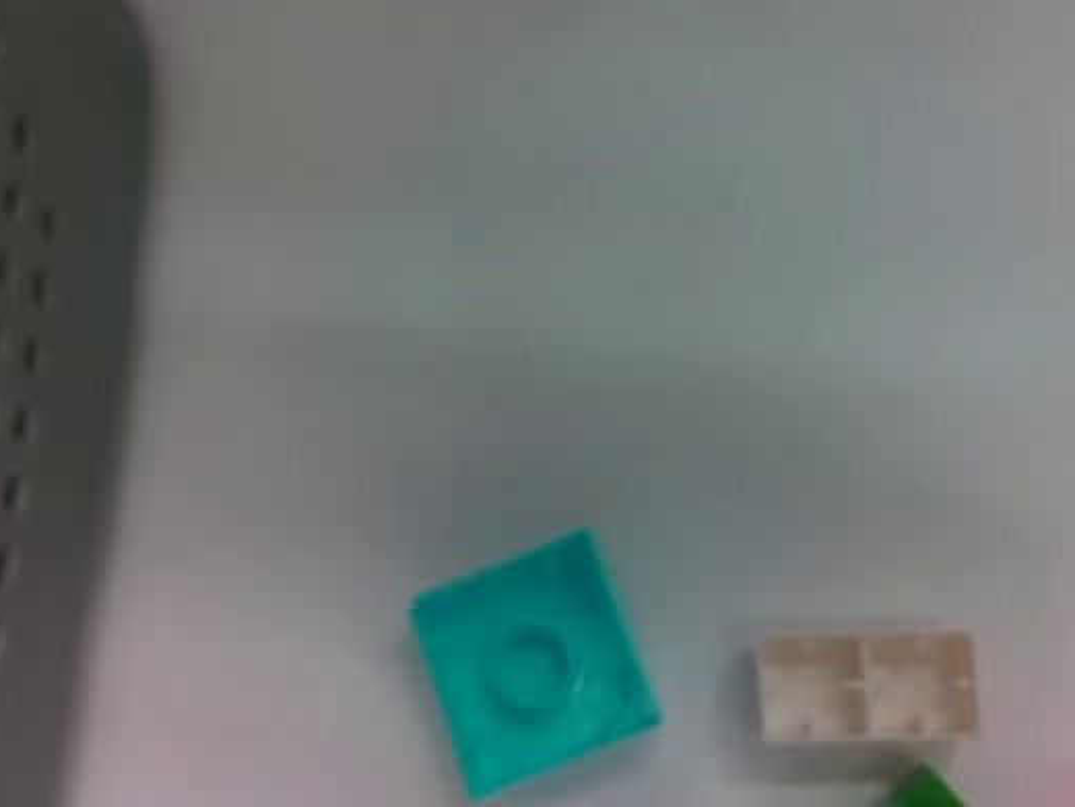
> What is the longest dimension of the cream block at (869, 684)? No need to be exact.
Estimated 0.03 meters.
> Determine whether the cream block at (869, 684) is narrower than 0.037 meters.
yes
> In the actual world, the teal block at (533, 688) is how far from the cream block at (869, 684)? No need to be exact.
Just about 0.05 meters.
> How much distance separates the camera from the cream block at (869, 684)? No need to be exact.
The cream block at (869, 684) sits about 0.19 meters away.
